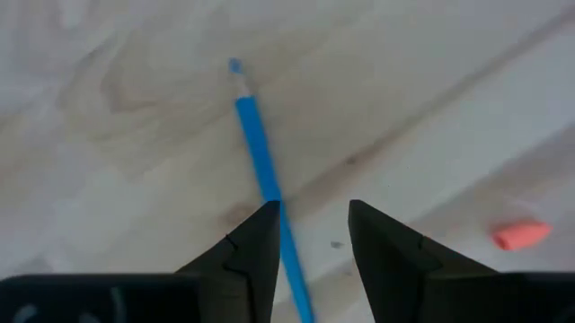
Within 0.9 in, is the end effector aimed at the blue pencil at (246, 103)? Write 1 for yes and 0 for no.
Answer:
0
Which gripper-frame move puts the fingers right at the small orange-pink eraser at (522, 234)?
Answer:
4.0 in to the right, 0.9 in down, 0.9 in forward.
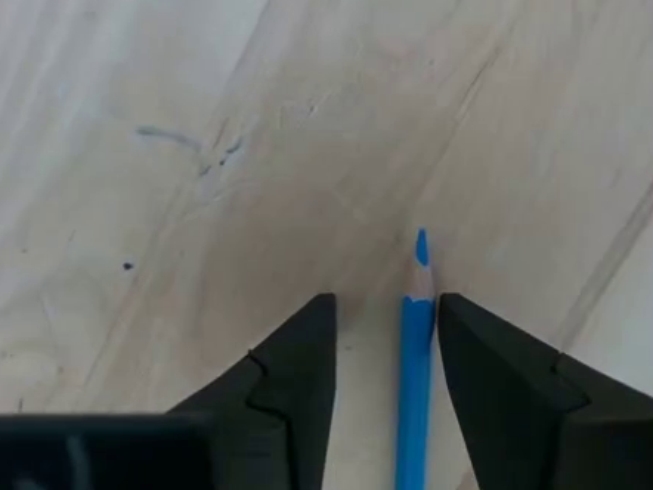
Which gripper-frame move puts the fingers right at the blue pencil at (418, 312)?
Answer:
0.3 in to the right, 0.1 in up, 0.0 in forward.
